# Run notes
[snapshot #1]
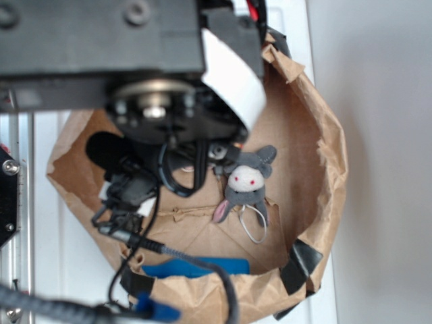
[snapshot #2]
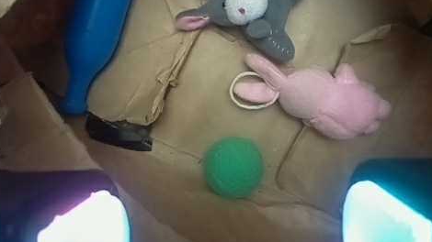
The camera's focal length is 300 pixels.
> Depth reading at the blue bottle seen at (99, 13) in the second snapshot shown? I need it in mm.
195 mm.
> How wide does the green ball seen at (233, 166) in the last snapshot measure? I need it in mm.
40 mm.
